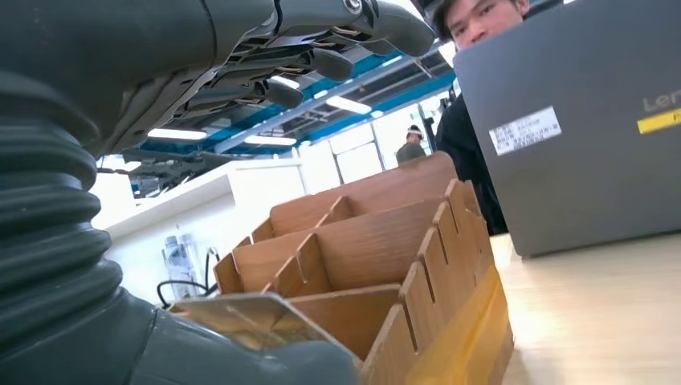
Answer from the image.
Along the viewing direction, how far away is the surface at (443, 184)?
The surface at (443, 184) lies at roughly 23.5 centimeters from the camera.
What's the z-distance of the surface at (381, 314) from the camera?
The picture puts the surface at (381, 314) at a depth of 14.7 centimeters.
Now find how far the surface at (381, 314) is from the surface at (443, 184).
distance from the surface at (443, 184) to the surface at (381, 314) is roughly 11.8 centimeters
